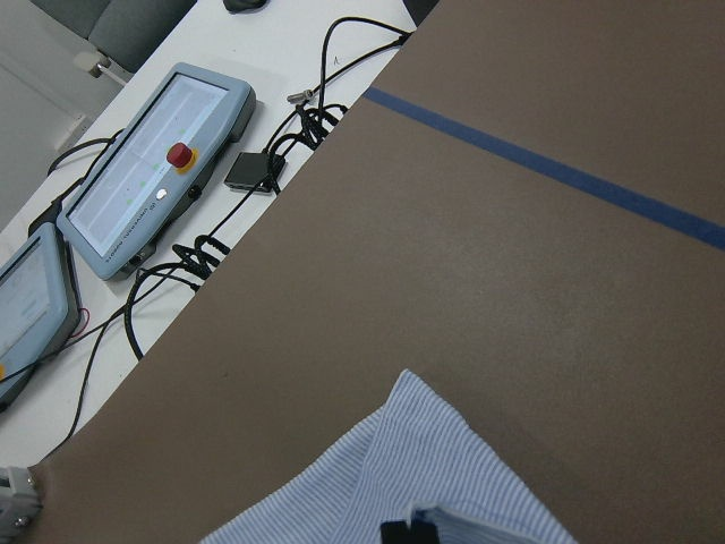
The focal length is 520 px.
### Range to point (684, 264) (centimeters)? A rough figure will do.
23 centimeters.

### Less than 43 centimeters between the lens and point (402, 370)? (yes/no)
Yes.

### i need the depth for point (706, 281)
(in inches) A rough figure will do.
9 inches.

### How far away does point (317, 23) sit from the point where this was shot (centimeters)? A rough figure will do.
69 centimeters.

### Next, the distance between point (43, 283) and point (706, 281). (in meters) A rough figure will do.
0.72 meters.

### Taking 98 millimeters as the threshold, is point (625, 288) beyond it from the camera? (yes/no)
Yes.

